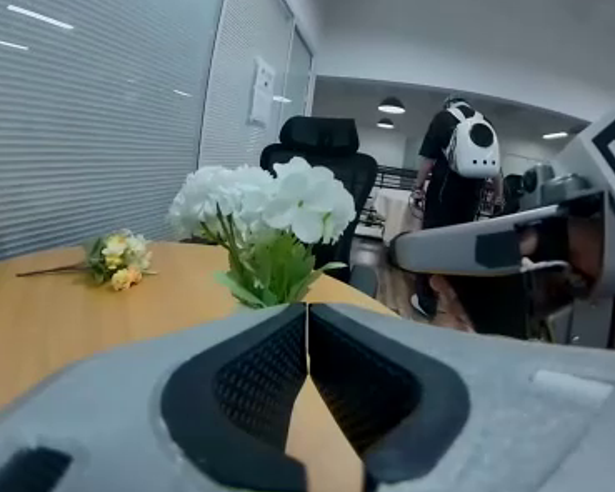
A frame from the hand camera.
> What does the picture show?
It shows a gripper's view of white flowers by a wooden table in an office-like room, with a black chair and a person wearing a backpack behind.
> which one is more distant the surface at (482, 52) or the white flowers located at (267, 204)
the surface at (482, 52)
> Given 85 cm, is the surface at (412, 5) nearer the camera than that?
nope
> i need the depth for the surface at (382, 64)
255 cm
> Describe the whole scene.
A gripper with dark textured pads points toward a wooden table, with white flowers and green leaves just beyond it and a smaller yellowish bunch lying to the left. A black office chair stands behind the table, next to partitions with blinds. In the background, a person in dark clothes wearing a white backpack stands facing away, and another grey device juts in from the right.
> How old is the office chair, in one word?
Unknown
